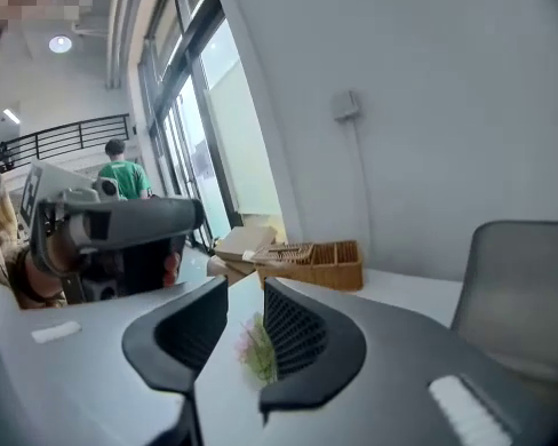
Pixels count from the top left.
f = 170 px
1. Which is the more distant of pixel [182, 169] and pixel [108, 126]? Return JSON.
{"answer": "pixel [108, 126]"}
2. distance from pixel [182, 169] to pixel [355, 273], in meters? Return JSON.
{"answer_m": 2.4}
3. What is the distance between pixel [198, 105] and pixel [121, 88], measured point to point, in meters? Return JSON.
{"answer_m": 4.7}
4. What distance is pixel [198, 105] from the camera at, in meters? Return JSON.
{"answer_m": 1.3}
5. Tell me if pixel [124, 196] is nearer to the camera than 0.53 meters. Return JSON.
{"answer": false}
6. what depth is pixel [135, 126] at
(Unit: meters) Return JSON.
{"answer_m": 2.6}
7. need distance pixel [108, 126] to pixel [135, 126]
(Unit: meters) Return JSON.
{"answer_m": 1.4}
